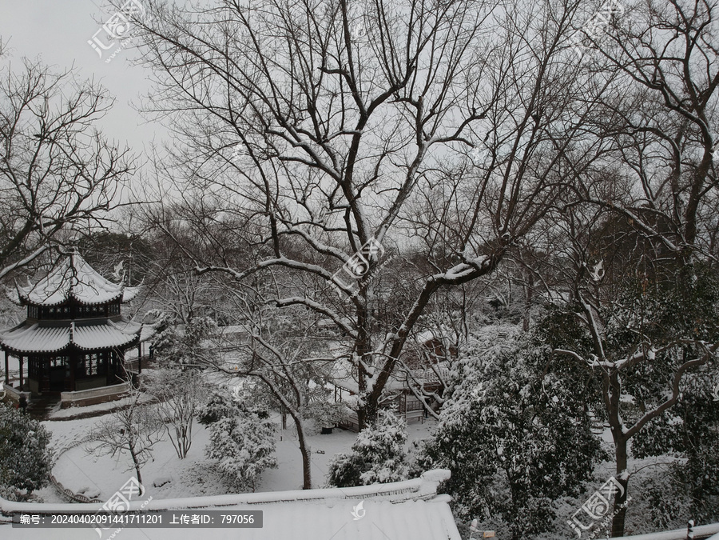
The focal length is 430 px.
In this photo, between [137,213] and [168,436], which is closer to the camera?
[137,213]

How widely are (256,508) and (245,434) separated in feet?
27.0

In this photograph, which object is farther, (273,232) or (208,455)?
(208,455)

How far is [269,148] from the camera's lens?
23.7 ft

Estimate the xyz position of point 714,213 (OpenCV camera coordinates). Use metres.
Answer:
(7.47, -1.19, 9.09)

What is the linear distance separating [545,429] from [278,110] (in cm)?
638

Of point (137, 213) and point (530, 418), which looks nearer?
point (530, 418)

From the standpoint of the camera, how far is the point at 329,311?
7746 mm

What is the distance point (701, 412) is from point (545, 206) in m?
4.08

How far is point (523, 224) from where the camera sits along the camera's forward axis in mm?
6531

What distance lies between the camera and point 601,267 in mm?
7152

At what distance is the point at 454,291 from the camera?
16.1 meters

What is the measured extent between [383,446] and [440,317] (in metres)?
5.39

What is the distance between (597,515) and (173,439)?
42.4 ft

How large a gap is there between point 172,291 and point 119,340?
141 inches

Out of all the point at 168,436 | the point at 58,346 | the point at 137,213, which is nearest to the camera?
the point at 137,213

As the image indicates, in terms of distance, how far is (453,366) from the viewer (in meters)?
7.88

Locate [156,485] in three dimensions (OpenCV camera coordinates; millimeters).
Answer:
(-5511, 5848, 11758)

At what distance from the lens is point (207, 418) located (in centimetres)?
1293

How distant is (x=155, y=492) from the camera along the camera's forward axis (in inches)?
451

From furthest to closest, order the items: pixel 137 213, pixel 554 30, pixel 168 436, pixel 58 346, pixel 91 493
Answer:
pixel 58 346 > pixel 168 436 > pixel 91 493 > pixel 137 213 > pixel 554 30

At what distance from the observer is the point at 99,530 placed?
3670 mm

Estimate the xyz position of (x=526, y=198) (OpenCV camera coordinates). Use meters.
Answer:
(2.26, -0.97, 5.84)
